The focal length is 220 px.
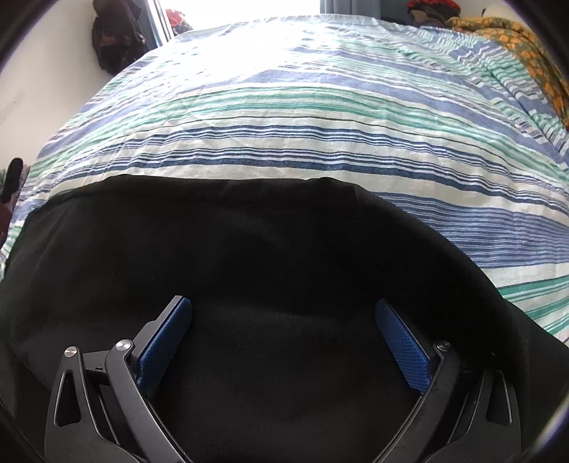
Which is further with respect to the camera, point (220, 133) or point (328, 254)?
point (220, 133)

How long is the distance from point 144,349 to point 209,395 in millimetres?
43

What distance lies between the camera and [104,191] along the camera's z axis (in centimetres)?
14.3

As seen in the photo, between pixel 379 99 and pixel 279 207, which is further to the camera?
pixel 379 99

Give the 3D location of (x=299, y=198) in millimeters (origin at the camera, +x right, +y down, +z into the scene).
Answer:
(11, -20, 121)

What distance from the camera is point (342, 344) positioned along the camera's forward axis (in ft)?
0.322

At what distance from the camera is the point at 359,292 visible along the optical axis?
4.36 inches

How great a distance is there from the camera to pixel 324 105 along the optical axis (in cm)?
18.5

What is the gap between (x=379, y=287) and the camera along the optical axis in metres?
0.108

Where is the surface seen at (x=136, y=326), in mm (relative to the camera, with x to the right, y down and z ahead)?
(-89, 56, 104)

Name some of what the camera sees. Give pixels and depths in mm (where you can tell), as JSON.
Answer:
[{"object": "striped bedspread", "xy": [302, 118], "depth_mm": 173}, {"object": "black pants", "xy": [256, 249], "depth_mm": 119}, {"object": "orange patterned blanket", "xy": [533, 53]}, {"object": "dark bag", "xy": [114, 39]}]

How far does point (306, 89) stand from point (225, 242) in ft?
0.652

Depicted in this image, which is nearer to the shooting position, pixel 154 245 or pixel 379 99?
pixel 154 245

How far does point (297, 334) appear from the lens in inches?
4.03

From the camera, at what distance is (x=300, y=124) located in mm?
168

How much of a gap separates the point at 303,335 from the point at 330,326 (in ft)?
0.047

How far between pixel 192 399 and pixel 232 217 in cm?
10.6

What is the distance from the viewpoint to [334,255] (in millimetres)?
115
